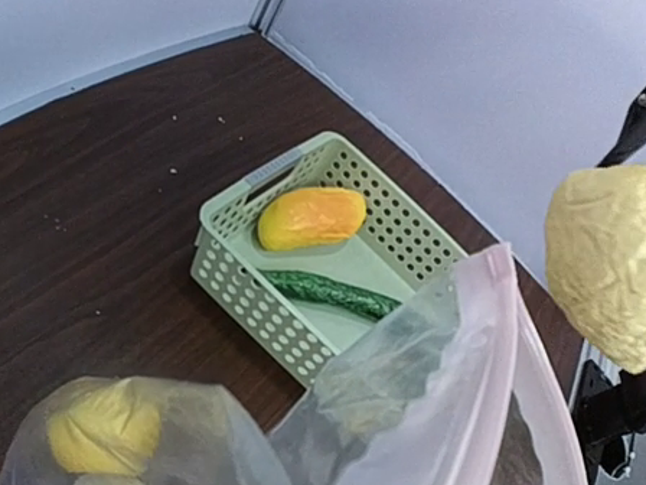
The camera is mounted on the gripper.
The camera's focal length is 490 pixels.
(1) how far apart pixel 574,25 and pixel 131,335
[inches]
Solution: Roughly 24.8 in
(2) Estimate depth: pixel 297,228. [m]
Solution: Roughly 0.465 m
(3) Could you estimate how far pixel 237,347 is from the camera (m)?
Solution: Roughly 0.406 m
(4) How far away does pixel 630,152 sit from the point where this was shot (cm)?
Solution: Roughly 17.3 cm
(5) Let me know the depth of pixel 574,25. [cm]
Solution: Roughly 53.9 cm
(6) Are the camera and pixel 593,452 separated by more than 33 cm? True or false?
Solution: True
